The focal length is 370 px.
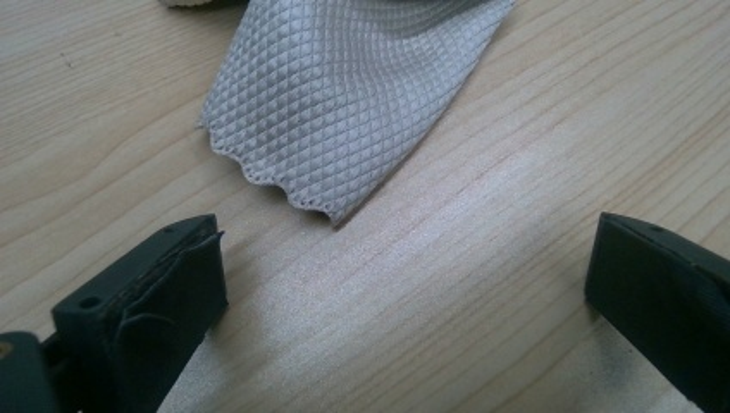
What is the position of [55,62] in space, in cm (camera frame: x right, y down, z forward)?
(-10.4, -4.8, 12.5)

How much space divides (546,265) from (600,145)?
0.043 m

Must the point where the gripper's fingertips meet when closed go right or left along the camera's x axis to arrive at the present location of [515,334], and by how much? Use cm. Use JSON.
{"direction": "right", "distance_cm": 2.7}

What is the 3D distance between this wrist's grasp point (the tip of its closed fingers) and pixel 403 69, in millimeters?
49

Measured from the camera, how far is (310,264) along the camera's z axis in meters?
0.098

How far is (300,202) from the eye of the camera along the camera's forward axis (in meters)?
0.099

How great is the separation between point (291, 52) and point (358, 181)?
3.8 cm

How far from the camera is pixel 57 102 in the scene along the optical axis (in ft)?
0.389

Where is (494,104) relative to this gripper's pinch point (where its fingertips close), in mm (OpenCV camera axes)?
(31, -39, 4)

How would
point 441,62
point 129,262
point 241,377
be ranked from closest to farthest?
point 129,262 → point 241,377 → point 441,62

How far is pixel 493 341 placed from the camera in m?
0.090

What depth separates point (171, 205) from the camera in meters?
0.105

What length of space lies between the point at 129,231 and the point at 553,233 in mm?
116

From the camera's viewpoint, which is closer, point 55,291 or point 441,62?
point 55,291

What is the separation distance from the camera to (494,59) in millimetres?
124

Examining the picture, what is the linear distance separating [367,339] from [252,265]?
0.035 m

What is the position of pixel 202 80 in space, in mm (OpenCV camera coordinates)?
(-53, -41, 121)

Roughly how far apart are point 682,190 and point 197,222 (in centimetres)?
12.8

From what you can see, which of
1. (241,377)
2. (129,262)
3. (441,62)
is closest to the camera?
(129,262)

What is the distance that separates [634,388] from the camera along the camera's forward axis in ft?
0.282

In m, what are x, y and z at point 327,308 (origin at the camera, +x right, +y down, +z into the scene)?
(-0.009, 0.026, 0.093)

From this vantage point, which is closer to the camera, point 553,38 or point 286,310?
point 286,310

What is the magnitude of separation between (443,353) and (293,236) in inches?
1.90

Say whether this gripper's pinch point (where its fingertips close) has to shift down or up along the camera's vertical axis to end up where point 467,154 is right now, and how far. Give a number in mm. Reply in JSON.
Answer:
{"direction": "up", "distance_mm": 22}

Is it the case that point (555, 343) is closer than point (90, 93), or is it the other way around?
point (555, 343)

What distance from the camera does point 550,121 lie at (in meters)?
0.114

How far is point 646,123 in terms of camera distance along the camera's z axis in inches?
4.47
